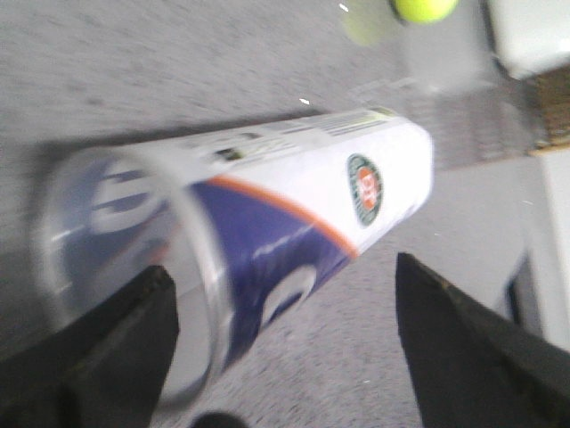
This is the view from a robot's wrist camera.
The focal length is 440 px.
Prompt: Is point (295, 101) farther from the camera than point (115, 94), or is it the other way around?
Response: Looks like point (295, 101).

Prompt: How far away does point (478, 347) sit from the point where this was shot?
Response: I'd say 74 mm.

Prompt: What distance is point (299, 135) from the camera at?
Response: Somewhere near 160 mm.

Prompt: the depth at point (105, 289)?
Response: 156 mm, roughly.

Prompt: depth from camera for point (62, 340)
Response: Looks like 78 mm.

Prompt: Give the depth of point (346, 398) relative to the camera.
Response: Somewhere near 270 mm.

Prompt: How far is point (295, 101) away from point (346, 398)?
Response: Somewhere around 188 mm.

